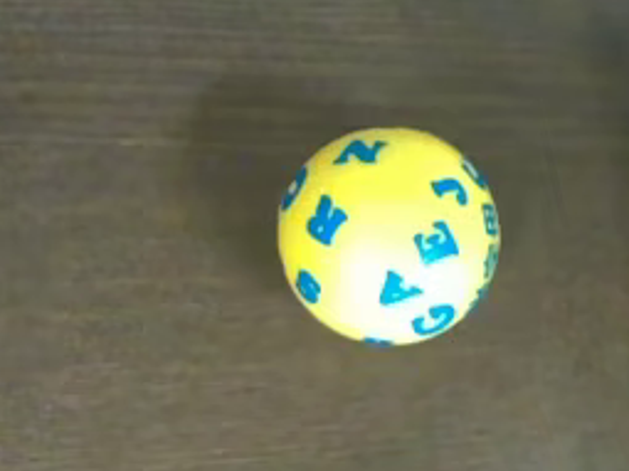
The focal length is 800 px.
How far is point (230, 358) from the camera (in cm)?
26.9
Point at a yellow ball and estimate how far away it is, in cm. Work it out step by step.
Pixel: (388, 205)
Endpoints: (279, 236), (499, 236)
Size in pixels = 499 − 279 = 220 px
Real size ≈ 6.3 cm
Distance from the camera = focal length × real size / size in pixels = 800 × 6.3 / 220 = 22.9 cm
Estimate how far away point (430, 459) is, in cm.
27.3
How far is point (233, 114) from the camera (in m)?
0.28
